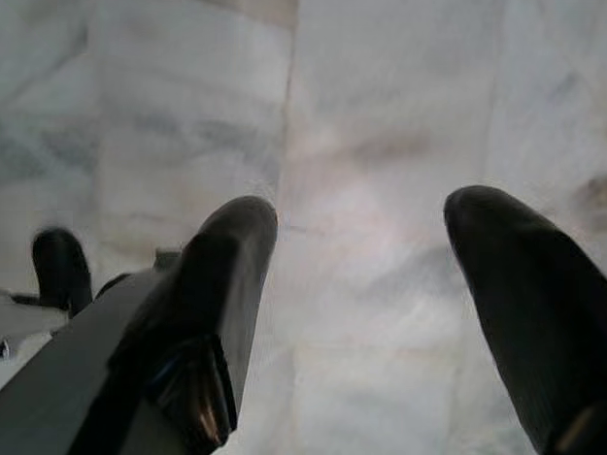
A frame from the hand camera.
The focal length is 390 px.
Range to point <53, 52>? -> About 0.555 m.
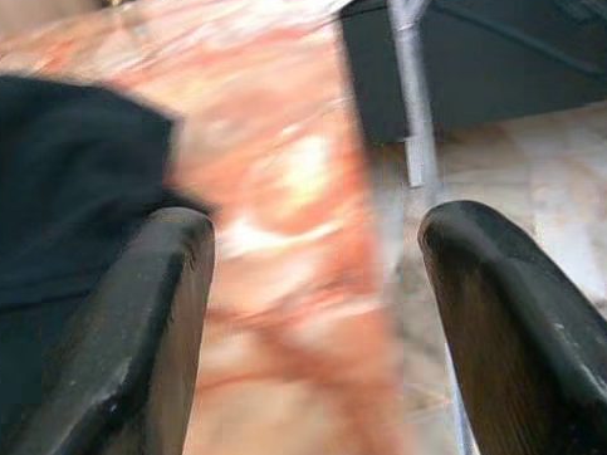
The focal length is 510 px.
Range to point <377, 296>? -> About 0.180 m.
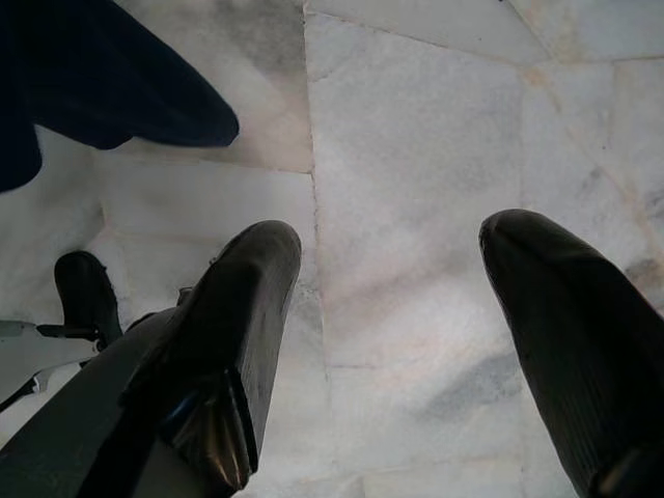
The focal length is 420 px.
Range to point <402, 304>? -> About 0.650 m.
